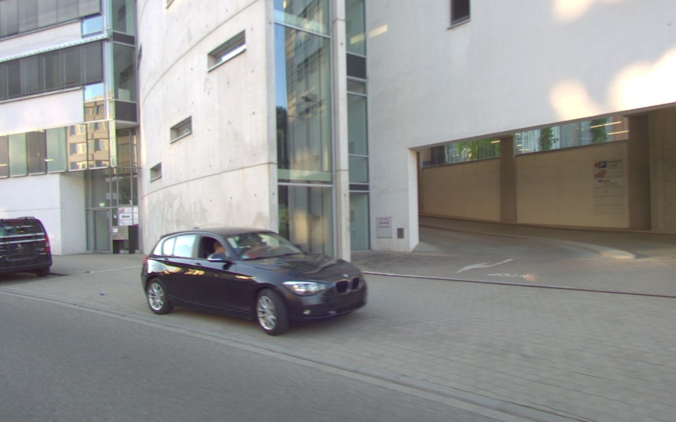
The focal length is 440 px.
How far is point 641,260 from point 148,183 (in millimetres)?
16951

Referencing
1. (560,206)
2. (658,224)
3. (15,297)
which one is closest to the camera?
(15,297)

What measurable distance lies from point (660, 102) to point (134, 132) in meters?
21.9

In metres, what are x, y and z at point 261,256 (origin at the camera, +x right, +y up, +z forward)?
(-1.17, -0.69, 6.71)

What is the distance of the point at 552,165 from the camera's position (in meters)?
20.9

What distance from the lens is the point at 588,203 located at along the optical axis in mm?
19828

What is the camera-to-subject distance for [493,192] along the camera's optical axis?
23.0 m

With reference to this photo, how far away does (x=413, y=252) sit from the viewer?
596 inches

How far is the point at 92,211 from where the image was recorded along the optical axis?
22862 mm

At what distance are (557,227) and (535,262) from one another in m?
9.33

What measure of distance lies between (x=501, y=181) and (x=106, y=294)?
18.6m

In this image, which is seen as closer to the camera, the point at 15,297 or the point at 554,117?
the point at 15,297

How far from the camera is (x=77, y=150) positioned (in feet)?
70.0

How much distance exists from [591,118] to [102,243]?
2334cm

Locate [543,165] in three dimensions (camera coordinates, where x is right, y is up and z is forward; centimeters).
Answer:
(967, 209, 2120)

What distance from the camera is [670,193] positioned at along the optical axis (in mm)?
15762

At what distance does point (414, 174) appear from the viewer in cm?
1552

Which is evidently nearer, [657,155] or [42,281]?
[42,281]

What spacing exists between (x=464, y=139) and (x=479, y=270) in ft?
16.0

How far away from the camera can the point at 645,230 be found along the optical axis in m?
16.5

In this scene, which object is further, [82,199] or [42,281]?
[82,199]

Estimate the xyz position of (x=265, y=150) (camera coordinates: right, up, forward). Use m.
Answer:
(-1.78, 1.43, 10.86)

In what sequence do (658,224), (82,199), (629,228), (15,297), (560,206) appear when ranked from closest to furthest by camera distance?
(15,297), (658,224), (629,228), (560,206), (82,199)
